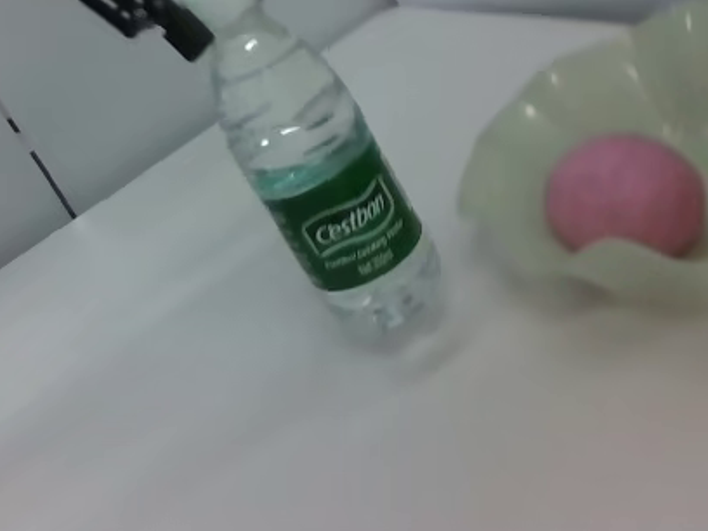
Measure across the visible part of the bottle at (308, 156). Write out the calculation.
Physical size ~ 5.8 cm
Edge pixels: (256, 190), (365, 121)
Size in the image = sqrt((365 - 256)**2 + (190 - 121)**2) = 129 px
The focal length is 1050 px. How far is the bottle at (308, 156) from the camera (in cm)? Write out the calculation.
Distance = focal length * physical size / size in the image = 1050 * 5.8 / 129 = 47.2 cm
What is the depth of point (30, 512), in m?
0.552
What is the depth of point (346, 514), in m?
0.438
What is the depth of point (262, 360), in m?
0.568
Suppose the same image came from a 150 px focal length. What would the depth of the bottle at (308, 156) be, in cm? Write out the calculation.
Distance = focal length * physical size / size in the image = 150 * 5.8 / 129 = 6.7 cm
